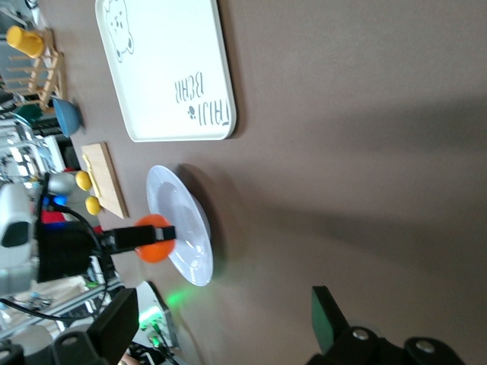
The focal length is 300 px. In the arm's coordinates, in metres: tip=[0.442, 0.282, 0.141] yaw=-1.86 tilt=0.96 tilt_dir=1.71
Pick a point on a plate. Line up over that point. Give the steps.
Plate: pixel (170, 199)
Where the gripper would land: (366, 207)
Error right in the image ≈ -0.356 m
Error up in the image ≈ -0.142 m (as if seen from straight overhead; perspective puts the point's pixel above the landing spot)
Image right, in the arm's axes = (cos(yaw), sin(yaw)) = (cos(-1.86), sin(-1.86)) = (-0.285, -0.958)
Image up, in the arm's axes = (-sin(yaw), cos(yaw)) = (0.958, -0.285)
Move = error right × image right + error up × image up = -0.356 × (-0.285, -0.958) + (-0.142) × (0.958, -0.285) = (-0.035, 0.382) m
New position = tip + move = (0.442, 0.282) + (-0.035, 0.382) = (0.407, 0.664) m
Length of the move = √((-0.035)² + 0.382²) = 0.384 m
Lined up already (within 0.02 m)? 0.384 ≥ 0.02, so no
